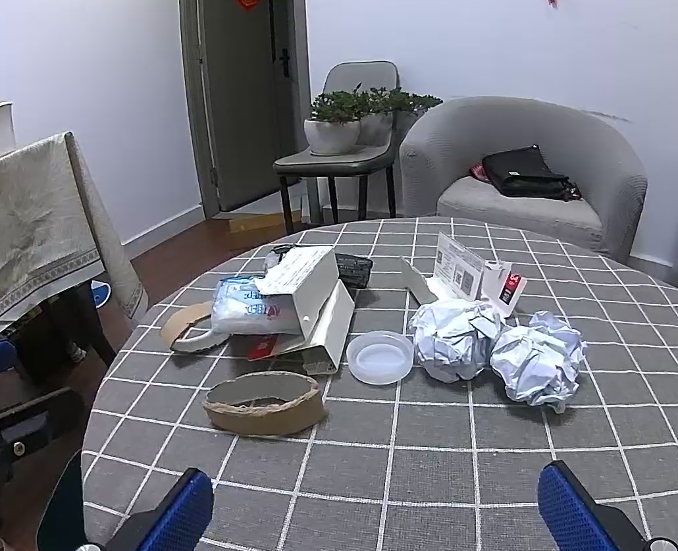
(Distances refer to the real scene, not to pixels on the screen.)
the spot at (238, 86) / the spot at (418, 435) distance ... 2.77 m
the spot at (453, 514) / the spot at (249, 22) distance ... 3.00 m
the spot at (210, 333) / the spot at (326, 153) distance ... 1.40 m
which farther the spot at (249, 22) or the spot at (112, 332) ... the spot at (249, 22)
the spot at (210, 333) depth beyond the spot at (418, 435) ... 0.08 m
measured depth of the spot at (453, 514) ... 0.14 m
